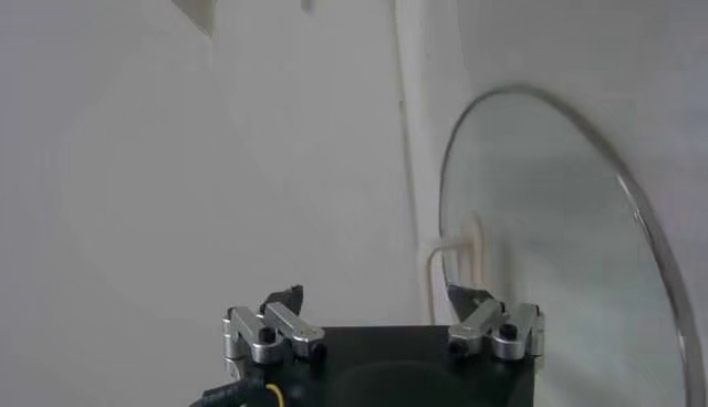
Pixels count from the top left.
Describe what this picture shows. A black robot gripper with two silver-jointed fingers points towards a pale, plain surface, with a rounded, see-through glass-like object with a grey rim and a light-coloured handle on the right.
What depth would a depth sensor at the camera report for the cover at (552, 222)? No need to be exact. 22 centimetres, roughly.
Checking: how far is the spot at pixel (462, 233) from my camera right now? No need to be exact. I'd say 36 centimetres.
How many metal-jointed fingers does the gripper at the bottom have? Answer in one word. Two
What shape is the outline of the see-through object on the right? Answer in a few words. Round, seen as an oval
